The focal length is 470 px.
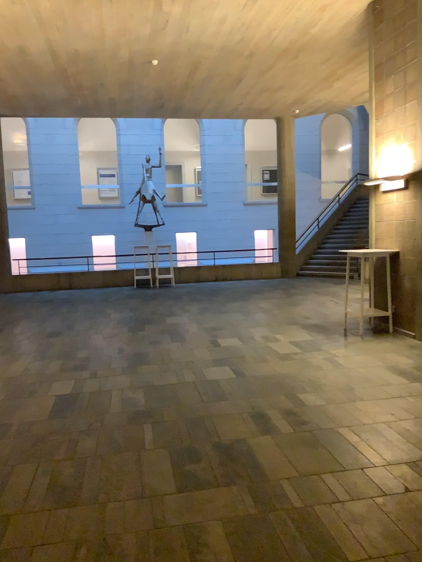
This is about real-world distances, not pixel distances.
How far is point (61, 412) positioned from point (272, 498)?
6.82 ft

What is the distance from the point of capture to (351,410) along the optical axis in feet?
12.6

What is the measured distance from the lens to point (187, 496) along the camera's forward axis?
2.69 meters

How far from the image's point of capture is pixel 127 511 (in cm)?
257

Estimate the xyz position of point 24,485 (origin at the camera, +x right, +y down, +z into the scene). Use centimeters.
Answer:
(-113, 129, 286)

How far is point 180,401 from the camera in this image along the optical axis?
4.17m

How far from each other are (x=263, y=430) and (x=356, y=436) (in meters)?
0.67

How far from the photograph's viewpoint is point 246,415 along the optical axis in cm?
384

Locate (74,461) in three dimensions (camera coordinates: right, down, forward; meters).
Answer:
(-0.91, 1.25, 3.14)

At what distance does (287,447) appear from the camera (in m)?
3.23

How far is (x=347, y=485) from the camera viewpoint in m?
2.75

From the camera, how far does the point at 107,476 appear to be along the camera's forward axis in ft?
9.63

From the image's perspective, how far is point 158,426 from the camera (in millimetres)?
3666

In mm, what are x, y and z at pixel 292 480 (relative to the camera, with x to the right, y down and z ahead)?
(494, 1239, 2812)
